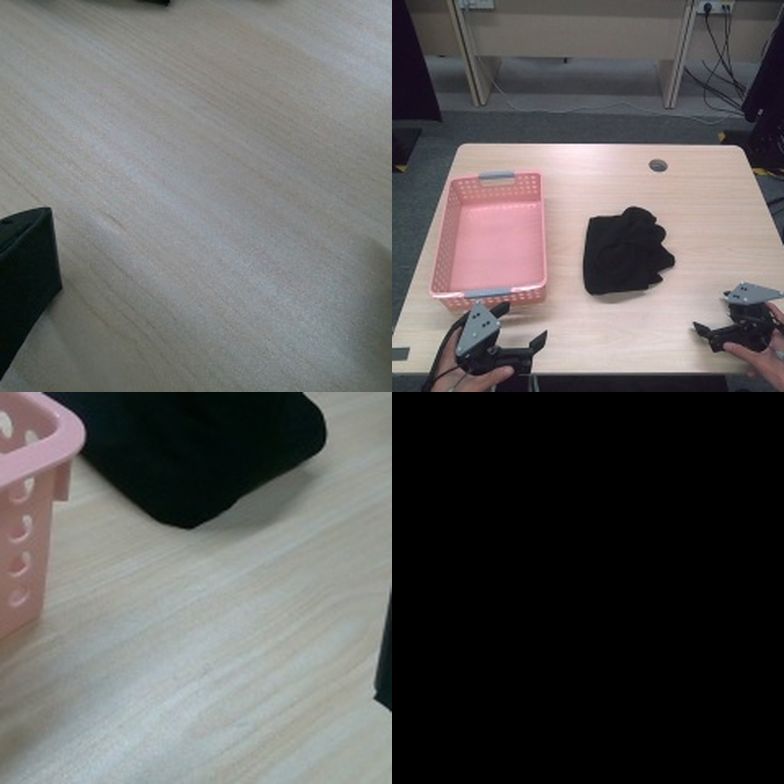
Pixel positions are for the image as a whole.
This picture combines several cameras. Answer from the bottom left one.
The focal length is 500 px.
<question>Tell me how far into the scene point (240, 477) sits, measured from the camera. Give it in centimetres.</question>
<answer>24.1 cm</answer>
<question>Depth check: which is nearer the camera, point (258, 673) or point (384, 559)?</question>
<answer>point (258, 673)</answer>
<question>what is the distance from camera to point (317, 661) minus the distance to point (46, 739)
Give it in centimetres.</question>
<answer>5.0 cm</answer>
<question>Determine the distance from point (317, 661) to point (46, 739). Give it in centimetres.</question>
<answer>10.9 cm</answer>
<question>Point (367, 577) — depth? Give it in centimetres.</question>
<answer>25.2 cm</answer>
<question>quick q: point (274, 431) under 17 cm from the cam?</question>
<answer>no</answer>
